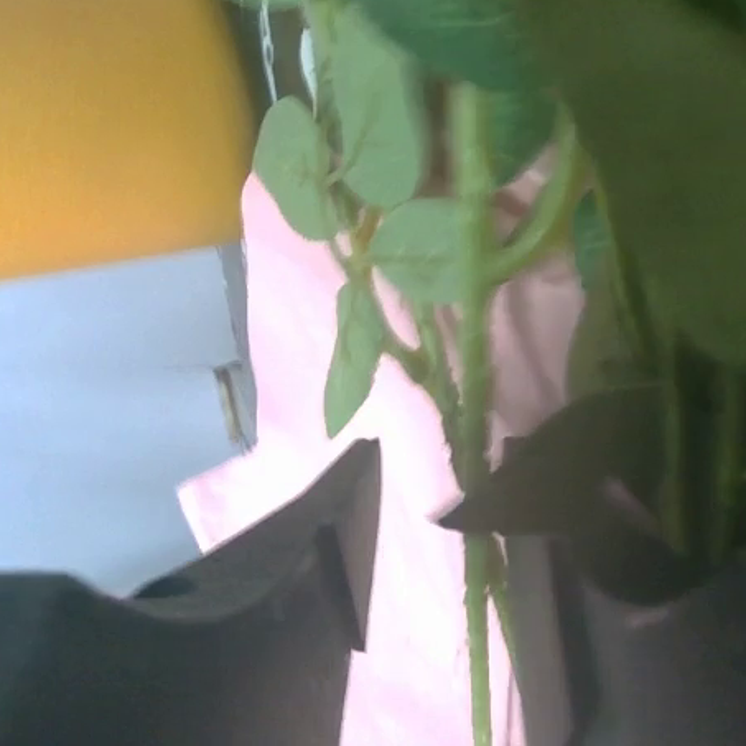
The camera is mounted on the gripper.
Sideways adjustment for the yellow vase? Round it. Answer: left: 15 cm
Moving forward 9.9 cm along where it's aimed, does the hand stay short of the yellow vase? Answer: yep
